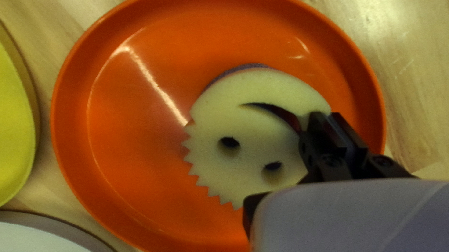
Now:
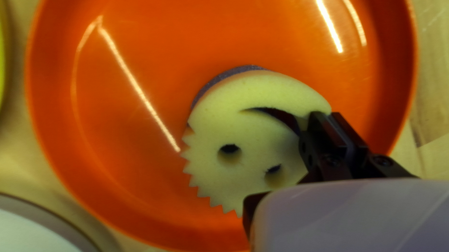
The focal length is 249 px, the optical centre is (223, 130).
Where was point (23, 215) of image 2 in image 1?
[58, 234]
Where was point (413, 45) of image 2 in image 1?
[379, 99]
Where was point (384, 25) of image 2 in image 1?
[354, 78]
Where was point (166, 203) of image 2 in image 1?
[172, 222]
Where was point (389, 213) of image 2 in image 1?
on the gripper
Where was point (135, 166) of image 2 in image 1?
[144, 193]
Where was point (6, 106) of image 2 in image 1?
[41, 150]
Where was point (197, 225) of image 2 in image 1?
[200, 241]
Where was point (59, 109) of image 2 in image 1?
[80, 153]
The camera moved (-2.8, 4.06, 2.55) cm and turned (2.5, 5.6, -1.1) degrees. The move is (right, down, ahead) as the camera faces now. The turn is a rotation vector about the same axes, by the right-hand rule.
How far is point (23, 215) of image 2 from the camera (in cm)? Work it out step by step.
Match in image 1: (58, 234)
Lens distortion: small
Without the rotation = (58, 234) rotated by (-2.5, -5.6, 1.1) degrees = (14, 252)
Parallax in y = 252 - 215 = 37 px
Pixels from centre = 252 - 130 = 122 px
Depth = (focal length * move down - pixels from centre * move ahead) / parallax = (249 * 4.06 - 122 * 2.55) / 37 = (1010.94 - 311.1) / 37 = 699.84 / 37 = 18.9 cm
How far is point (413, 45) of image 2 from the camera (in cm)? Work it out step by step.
Match in image 1: (379, 99)
Lens distortion: small
Without the rotation = (379, 99) rotated by (-2.5, -5.6, 1.1) degrees = (347, 114)
Parallax in y = 114 - 45 = 69 px
Pixels from centre = 114 - 130 = -16 px
Depth = (focal length * move down - pixels from centre * move ahead) / parallax = (249 * 4.06 - (-16) * 2.55) / 69 = (1010.94 - (-40.8)) / 69 = 1051.74 / 69 = 15.2 cm
